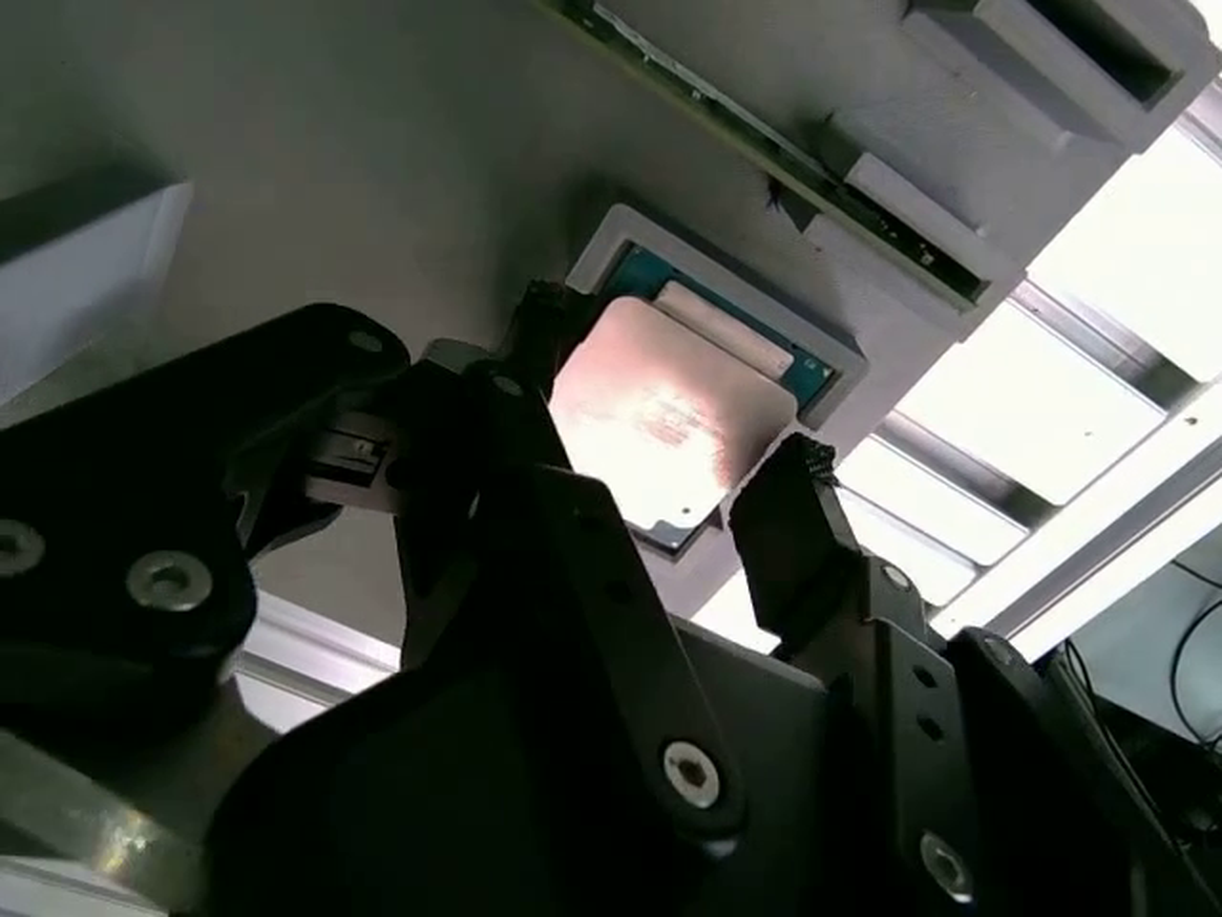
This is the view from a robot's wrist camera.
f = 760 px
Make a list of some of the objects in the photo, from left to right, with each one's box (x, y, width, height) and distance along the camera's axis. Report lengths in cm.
silver metal square plate: [552, 296, 244, 254], 14.5 cm
teal circuit board: [601, 245, 233, 170], 13.5 cm

